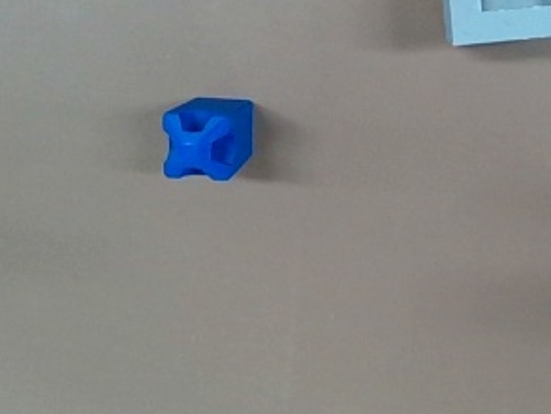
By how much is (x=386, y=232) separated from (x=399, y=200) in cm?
2.9

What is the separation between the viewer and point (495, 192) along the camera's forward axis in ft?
1.844

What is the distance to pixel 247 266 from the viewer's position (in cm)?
61.0

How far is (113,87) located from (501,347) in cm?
37.7

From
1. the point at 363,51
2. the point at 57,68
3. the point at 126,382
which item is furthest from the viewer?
the point at 126,382

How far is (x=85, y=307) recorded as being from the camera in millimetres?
640

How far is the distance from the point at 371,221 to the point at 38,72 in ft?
0.922

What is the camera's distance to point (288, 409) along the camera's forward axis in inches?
25.16

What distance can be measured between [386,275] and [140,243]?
0.201 meters

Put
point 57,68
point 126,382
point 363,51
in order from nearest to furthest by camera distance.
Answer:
point 363,51, point 57,68, point 126,382

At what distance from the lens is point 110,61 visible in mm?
580

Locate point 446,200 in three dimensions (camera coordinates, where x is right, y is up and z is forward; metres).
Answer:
(0.137, 0.005, 0.570)

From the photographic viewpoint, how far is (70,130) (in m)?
0.600

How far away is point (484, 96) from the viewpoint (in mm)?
543

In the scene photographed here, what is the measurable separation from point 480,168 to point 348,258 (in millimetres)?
130

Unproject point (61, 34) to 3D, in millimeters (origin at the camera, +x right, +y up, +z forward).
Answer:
(-159, 131, 580)

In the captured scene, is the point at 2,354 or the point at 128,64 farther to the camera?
the point at 2,354

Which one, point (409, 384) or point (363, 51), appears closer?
point (363, 51)

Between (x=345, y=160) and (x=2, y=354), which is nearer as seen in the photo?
(x=345, y=160)

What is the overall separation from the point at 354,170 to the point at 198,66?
144 millimetres

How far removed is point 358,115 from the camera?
56.3 centimetres

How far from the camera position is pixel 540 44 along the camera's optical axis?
1.724ft

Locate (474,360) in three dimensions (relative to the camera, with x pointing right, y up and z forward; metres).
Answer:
(0.169, -0.131, 0.603)
